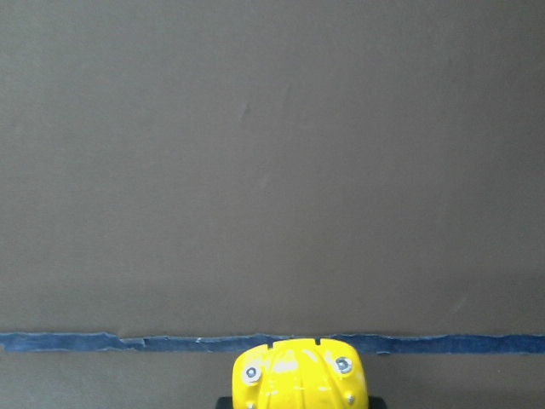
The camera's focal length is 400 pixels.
Input: Please tell me the depth of the point at (268, 239) as seen from the camera.
Output: Seen from the camera, the point at (268, 239) lies at a depth of 183 mm.
Input: From where this photo was taken, how far away is the point at (39, 128)?
Output: The range from the camera to the point at (39, 128) is 177 mm.
Input: What is the distance between the camera and the point at (146, 359)?
Output: The range from the camera to the point at (146, 359) is 189 mm.
Input: I want to know how far the point at (249, 213) is from the camera.
Output: The estimated depth of the point at (249, 213) from the camera is 182 mm.
Input: From the point at (146, 359), how far is the point at (15, 68)?
Output: The point at (146, 359) and the point at (15, 68) are 145 mm apart.
Input: Estimate the distance from the camera to the point at (9, 377).
Output: From the viewpoint of this photo, the point at (9, 377) is 190 mm away.
Input: Find the distance between the point at (15, 68) and the camera.
Output: The point at (15, 68) is at a depth of 174 mm.
Input: What's the camera depth reading for the point at (532, 346)?
Output: The point at (532, 346) is at a depth of 190 mm.
